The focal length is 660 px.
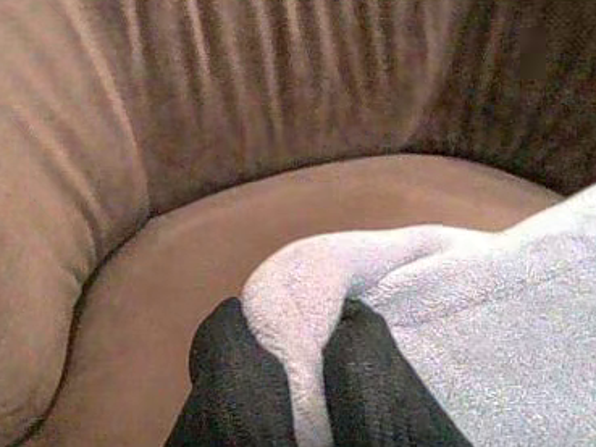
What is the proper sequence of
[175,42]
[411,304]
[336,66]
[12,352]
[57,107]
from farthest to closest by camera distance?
[336,66]
[175,42]
[57,107]
[12,352]
[411,304]

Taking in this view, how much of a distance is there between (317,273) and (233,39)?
54.5 centimetres

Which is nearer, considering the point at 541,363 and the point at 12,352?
the point at 541,363

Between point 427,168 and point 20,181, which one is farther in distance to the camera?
point 427,168

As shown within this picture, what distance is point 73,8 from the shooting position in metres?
0.50

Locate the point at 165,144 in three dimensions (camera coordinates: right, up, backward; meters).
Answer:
(-0.120, 0.071, -0.608)

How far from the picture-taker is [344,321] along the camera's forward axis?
90 mm

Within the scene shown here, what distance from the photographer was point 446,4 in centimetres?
69.1

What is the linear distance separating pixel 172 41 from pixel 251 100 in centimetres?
10.2

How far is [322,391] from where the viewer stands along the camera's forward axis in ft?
0.25

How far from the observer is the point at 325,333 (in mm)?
85

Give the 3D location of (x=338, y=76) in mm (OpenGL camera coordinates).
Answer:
(39, 144, -685)

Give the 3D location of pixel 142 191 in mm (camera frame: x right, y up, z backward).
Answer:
(-142, 29, -611)

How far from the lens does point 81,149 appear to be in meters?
0.51

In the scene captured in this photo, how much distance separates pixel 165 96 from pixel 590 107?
16.42 inches

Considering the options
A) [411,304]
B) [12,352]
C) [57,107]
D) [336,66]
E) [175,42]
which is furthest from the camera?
[336,66]

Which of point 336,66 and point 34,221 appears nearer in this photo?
point 34,221

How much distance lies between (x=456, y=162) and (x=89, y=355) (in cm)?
46.2

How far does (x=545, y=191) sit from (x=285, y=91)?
30.7 centimetres

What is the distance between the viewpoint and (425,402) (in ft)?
0.24

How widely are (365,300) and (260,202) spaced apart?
58.0cm

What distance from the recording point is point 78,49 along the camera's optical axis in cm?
50.5

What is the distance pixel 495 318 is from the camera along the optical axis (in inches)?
4.08
